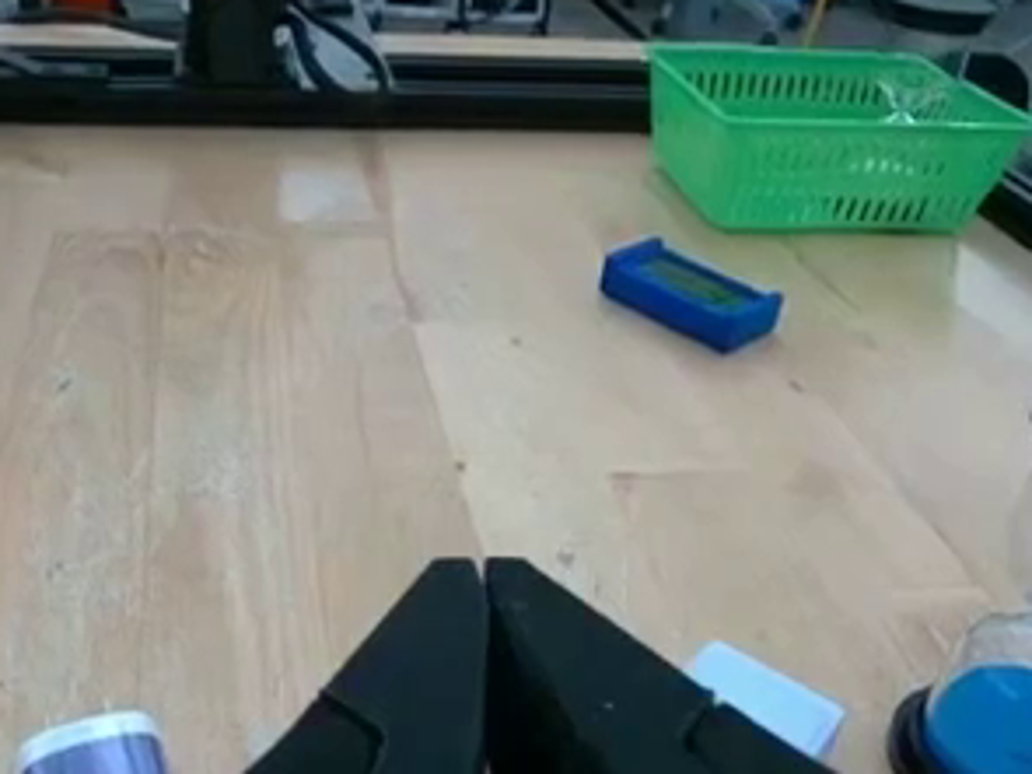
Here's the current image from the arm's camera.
what is distance of the green tray to the camera
494 millimetres, roughly.
What is the longest measurement of the green tray?
Roughly 162 millimetres at its longest.
